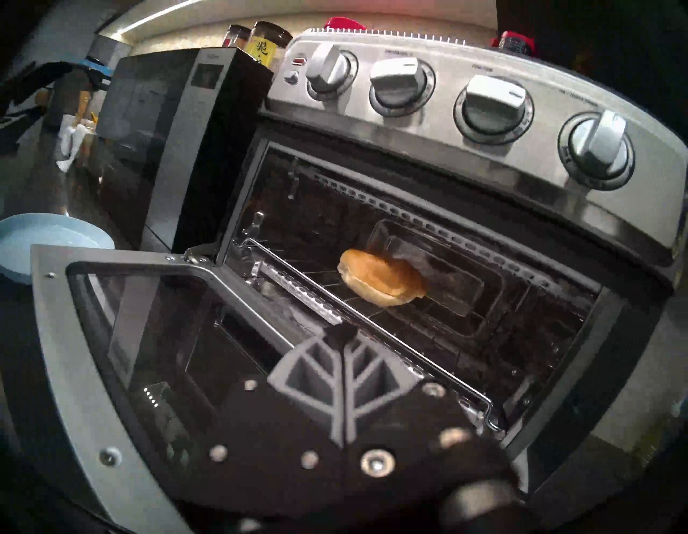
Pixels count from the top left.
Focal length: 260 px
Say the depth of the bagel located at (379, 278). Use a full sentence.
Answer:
The bagel located at (379, 278) appears at a camera distance of 252 mm.
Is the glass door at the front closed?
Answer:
No, it is open.
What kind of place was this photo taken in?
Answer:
It looks like a kitchen counter with appliances on it.
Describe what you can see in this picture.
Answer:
A gripper reaches toward an open toaster oven with a piece of bread on its rack, with a microwave, some jars and a light blue plate nearby.
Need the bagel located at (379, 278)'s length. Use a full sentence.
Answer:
Lengthwise, the bagel located at (379, 278) comes in at around 95 mm.
